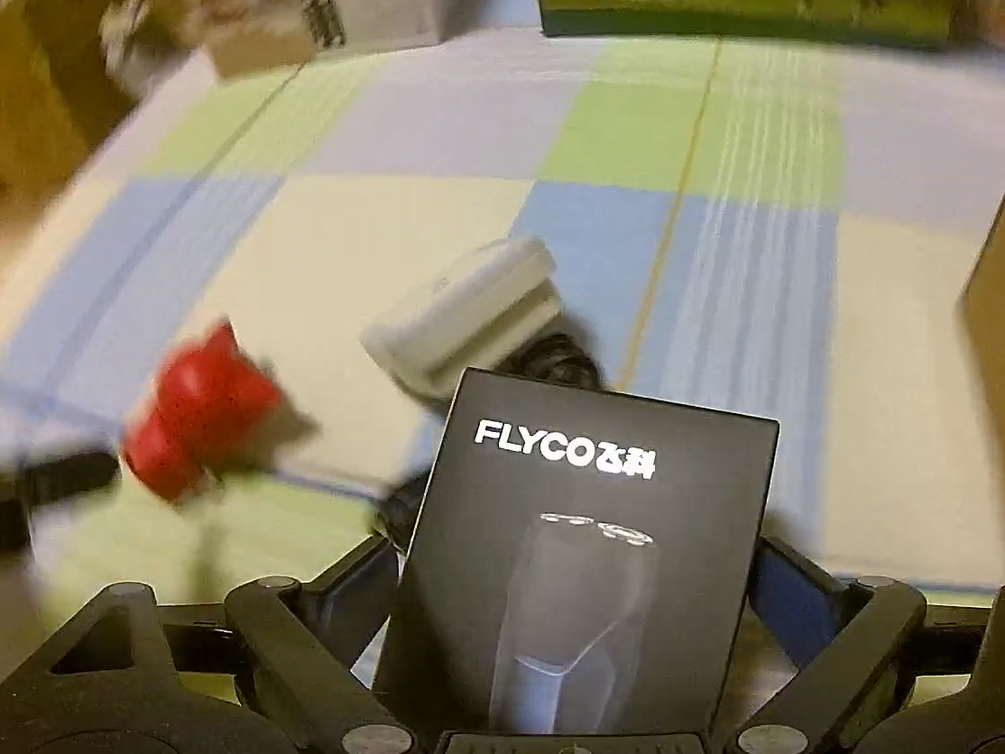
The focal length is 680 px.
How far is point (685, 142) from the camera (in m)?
0.328
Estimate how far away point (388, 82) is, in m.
0.392
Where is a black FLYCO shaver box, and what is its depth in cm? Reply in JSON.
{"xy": [573, 586], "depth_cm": 12.1}
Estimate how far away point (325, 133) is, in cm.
36.5
